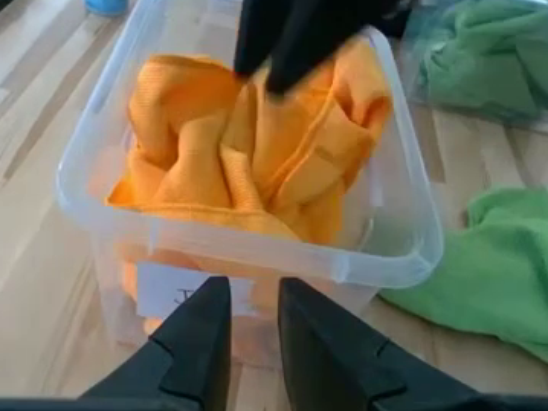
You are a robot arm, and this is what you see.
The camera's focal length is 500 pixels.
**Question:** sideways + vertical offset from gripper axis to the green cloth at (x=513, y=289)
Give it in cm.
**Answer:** Right by 21.7 cm / down by 12.4 cm.

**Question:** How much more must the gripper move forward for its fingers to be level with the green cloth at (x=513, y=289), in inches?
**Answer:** 9.3 in.

